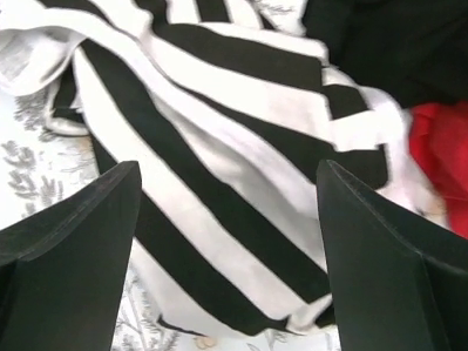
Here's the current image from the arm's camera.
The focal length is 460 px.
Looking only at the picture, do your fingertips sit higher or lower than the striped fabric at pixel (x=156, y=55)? lower
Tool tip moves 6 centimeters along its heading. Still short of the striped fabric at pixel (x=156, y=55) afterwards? yes
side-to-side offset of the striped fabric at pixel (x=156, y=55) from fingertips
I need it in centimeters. left: 4.0
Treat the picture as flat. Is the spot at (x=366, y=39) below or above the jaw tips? above
